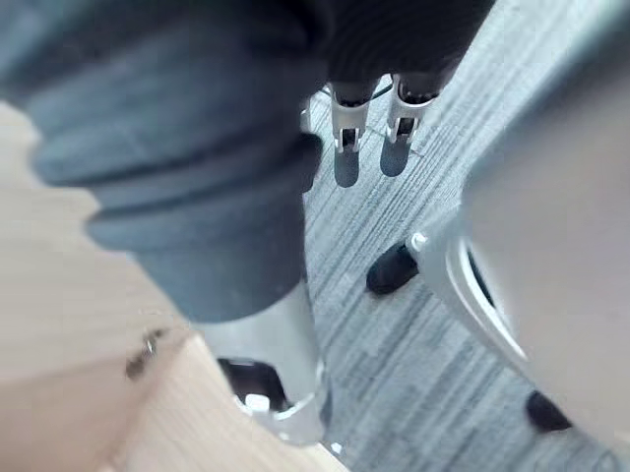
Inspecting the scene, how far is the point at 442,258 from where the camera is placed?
184 mm

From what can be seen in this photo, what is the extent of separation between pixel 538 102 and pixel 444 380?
544 mm

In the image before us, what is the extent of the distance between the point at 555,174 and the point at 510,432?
578 mm

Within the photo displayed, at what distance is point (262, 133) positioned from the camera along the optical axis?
0.049 metres

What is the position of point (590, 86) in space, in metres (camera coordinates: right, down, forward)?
(0.070, -0.040, 0.071)

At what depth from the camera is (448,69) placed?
10.7 centimetres

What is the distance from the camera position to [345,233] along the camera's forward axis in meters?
0.605

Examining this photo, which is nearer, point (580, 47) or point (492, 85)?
point (580, 47)

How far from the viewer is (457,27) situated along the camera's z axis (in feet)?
0.250

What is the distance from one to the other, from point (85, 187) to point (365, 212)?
1.867ft

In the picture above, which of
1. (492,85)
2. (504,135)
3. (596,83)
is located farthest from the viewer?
(492,85)

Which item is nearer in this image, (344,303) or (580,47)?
(580,47)

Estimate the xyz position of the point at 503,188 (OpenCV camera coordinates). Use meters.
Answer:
(0.069, -0.021, 0.104)

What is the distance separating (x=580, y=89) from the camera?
0.074m

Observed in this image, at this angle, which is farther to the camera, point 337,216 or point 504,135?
point 337,216

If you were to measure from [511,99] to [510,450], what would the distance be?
59.7cm

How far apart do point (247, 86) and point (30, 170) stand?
1.240 ft

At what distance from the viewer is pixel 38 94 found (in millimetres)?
41

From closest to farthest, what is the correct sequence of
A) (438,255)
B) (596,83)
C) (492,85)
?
(596,83) → (438,255) → (492,85)

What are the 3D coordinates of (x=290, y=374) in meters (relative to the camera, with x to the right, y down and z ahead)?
(-0.004, 0.033, 0.076)

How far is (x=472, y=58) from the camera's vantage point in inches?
21.46

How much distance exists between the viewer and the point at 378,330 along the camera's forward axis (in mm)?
566

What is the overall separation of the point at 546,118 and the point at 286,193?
0.267 feet
